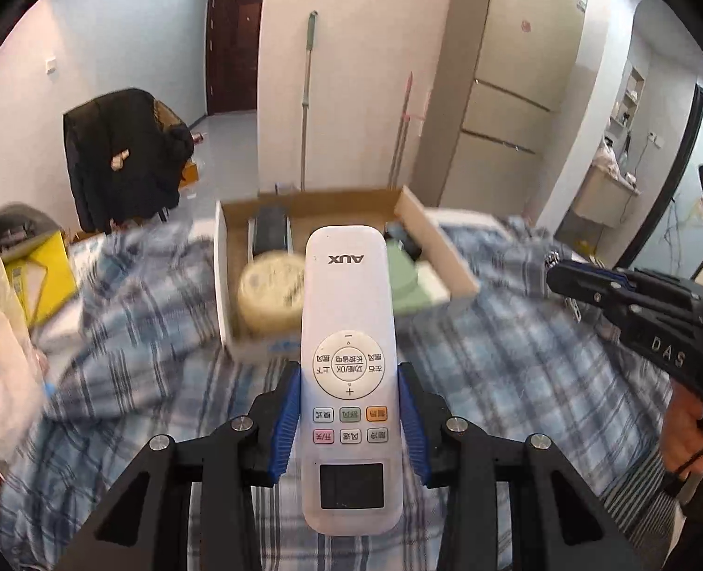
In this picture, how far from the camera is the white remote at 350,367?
0.111 meters

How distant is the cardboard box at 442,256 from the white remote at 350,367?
0.234 meters

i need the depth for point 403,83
1.253 meters

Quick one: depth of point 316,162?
1.566 meters

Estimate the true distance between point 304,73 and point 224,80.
2.901 meters

